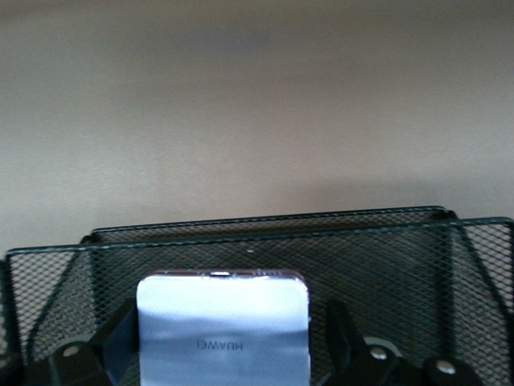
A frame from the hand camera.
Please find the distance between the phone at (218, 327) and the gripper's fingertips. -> around 3.4 cm
